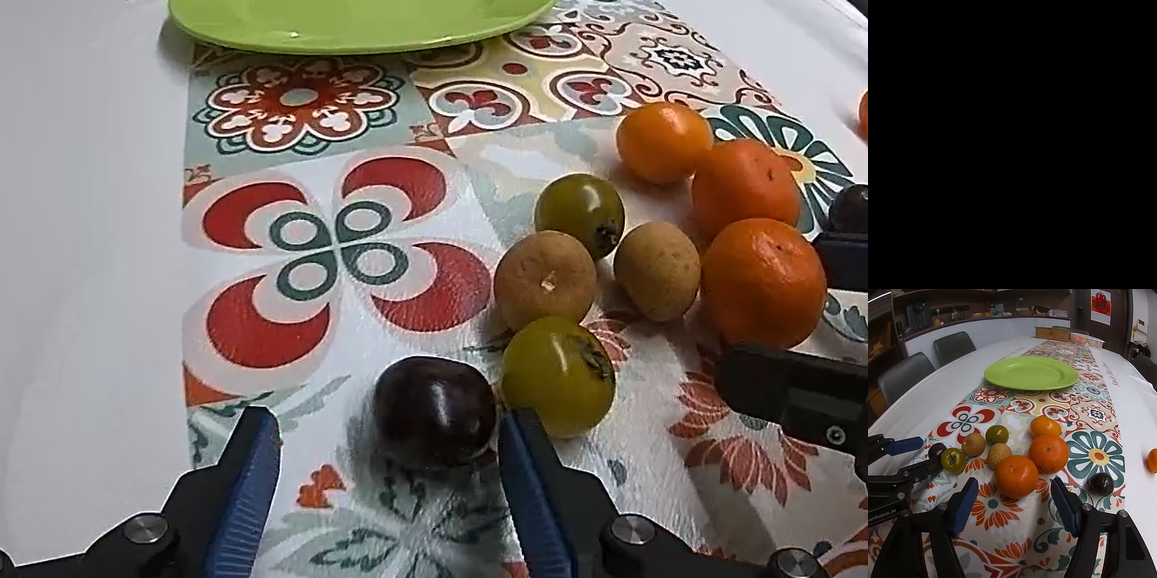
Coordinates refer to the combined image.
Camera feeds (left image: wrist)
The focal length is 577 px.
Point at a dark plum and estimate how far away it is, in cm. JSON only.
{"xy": [435, 413], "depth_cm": 11.7}
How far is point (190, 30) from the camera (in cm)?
24.2
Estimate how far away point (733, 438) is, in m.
0.129
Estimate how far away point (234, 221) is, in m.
0.185
